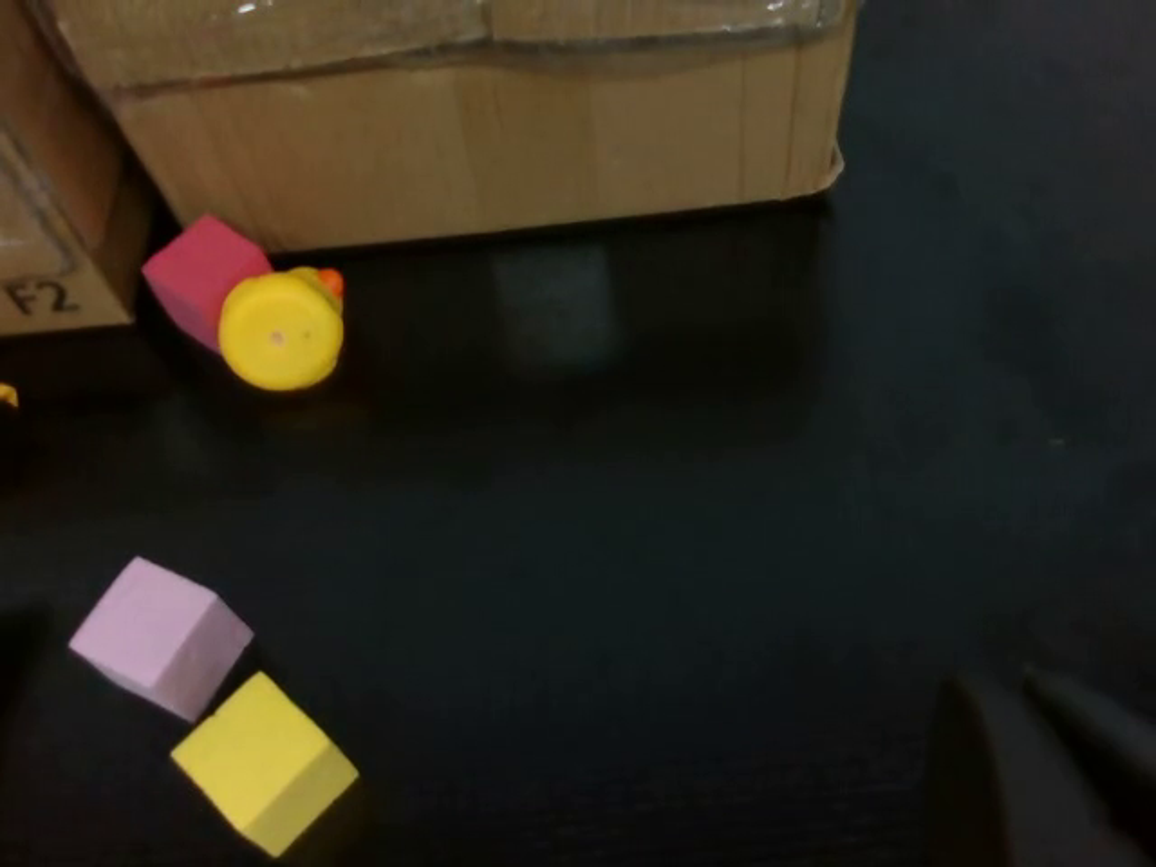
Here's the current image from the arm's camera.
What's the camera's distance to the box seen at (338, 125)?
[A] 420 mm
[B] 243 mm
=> [A] 420 mm
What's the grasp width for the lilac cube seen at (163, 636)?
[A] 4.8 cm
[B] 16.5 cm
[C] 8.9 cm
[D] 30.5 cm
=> [A] 4.8 cm
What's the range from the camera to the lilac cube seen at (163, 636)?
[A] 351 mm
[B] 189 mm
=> [A] 351 mm
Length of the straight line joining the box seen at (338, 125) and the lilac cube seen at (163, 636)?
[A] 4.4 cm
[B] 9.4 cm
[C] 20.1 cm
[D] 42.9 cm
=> [C] 20.1 cm
